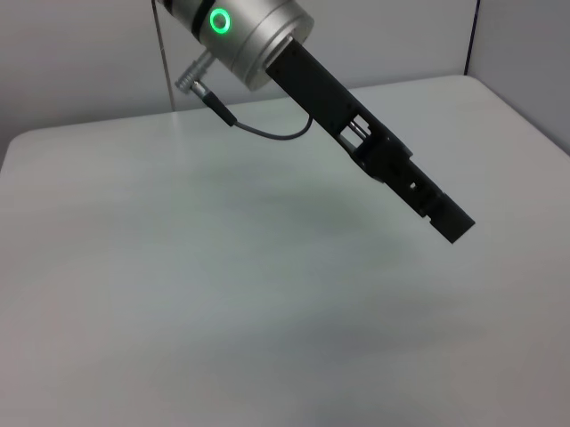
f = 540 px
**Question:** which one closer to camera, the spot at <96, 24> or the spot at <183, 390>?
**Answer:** spot at <183, 390>

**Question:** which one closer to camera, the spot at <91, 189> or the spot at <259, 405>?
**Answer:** spot at <259, 405>

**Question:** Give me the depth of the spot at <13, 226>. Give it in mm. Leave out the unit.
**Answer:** 554

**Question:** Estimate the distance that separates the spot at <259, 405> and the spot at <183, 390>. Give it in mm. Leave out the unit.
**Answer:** 59

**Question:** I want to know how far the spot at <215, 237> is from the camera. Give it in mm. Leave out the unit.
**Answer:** 531

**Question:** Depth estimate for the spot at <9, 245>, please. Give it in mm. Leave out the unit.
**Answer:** 530

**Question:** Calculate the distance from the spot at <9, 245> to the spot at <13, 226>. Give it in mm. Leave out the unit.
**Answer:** 31

